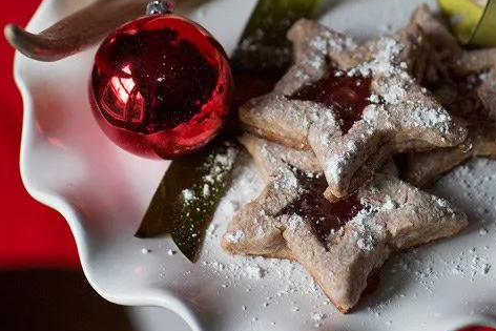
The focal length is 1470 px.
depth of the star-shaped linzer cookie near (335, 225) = 51.2 cm
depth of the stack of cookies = 51.7 cm
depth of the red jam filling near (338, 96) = 54.3 cm
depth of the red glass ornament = 51.7 cm
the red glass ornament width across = 5.1 cm
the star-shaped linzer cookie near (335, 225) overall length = 7.9 cm
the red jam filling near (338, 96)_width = 2.5 cm
